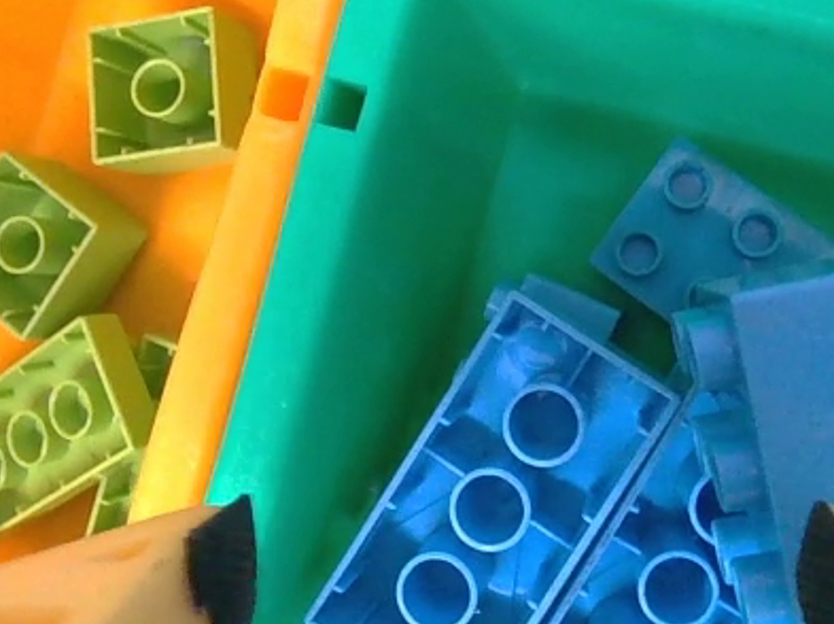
### my fingertips and the green bin near column 478, row 32: how far apart? (Unit: mm)
91

